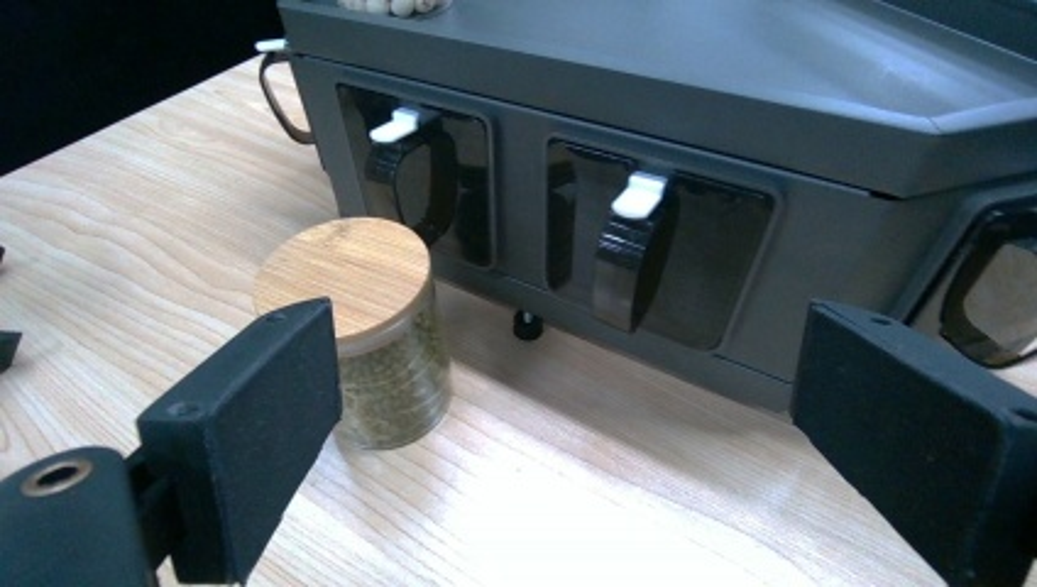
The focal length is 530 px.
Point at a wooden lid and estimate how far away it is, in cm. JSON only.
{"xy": [355, 262], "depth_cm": 20.6}
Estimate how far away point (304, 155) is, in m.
0.42
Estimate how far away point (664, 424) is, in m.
0.25
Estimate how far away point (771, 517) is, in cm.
21.8
